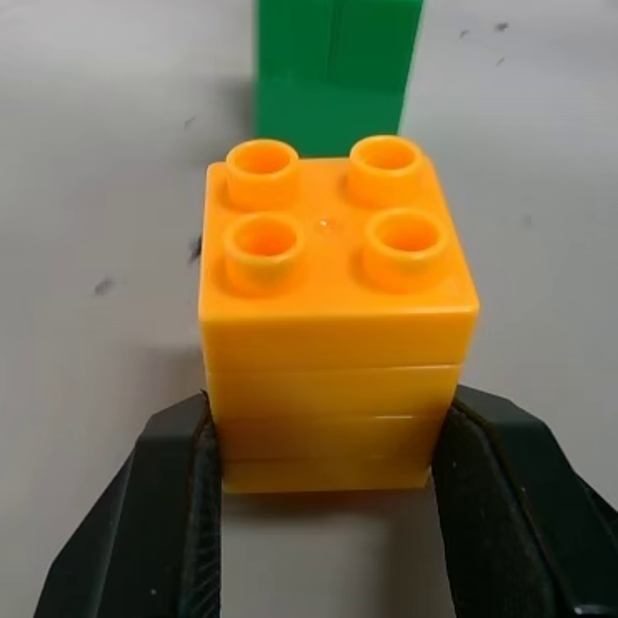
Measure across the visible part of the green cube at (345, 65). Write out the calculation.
Real size ~ 2.9 cm
Opposite edges: (257, 65), (410, 65)
Size in pixels = 410 - 257 = 153 px
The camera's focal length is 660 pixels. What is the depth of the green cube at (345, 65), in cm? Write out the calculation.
Distance = focal length * real size / size in pixels = 660 * 2.9 / 153 = 12.5 cm
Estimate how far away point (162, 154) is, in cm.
14.5
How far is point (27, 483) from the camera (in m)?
0.10
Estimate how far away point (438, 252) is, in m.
0.08
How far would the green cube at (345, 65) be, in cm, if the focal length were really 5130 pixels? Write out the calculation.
Distance = focal length * real size / size in pixels = 5130 * 2.9 / 153 = 97.2 cm
